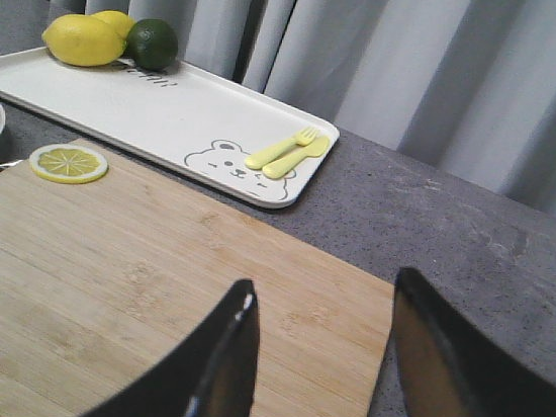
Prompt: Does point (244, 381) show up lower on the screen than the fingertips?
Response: Yes.

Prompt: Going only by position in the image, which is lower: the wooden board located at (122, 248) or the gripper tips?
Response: The gripper tips are lower in the image.

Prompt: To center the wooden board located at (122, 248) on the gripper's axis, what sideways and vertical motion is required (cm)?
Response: Move the gripper 14.7cm left and 10.5cm down.

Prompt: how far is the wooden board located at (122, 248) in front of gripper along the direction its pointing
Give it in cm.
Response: It's 21.9cm.

